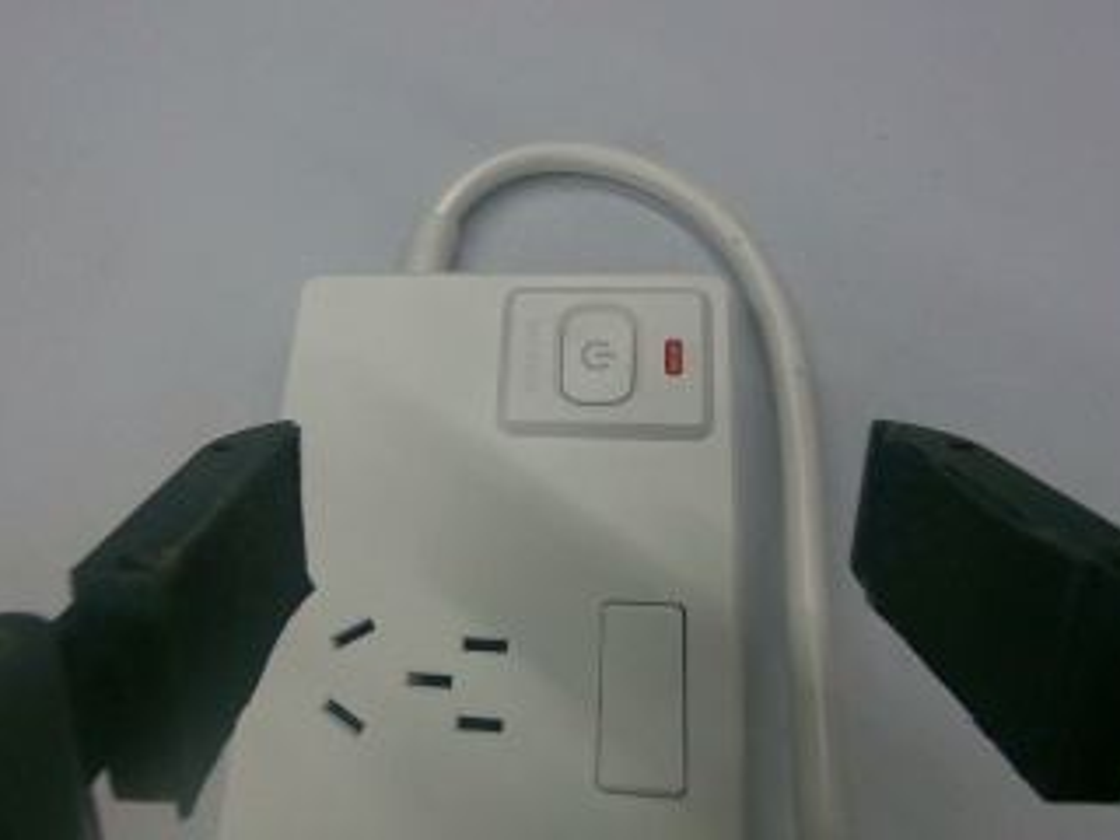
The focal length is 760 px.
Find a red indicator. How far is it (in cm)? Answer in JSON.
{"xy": [673, 341], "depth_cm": 13.9}
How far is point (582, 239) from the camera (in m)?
0.177
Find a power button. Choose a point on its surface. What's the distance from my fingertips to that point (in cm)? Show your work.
Where the fingertips would meet: at (570, 463), depth ≈ 11.2 cm
Power button: at (600, 341), depth ≈ 14.1 cm
Forward = object depth - fingertip depth = 14.1 - 11.2 = 2.9 cm
Right of the fingertips ≈ 0.8 cm
Down from the fingertips ≈ -2.1 cm
Total distance = √(forward² + right² + down²) = √(2.9² + 0.8² + (-2.1)²) = 3.7 cm
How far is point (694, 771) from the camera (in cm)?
11.9
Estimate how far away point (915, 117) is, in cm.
17.4
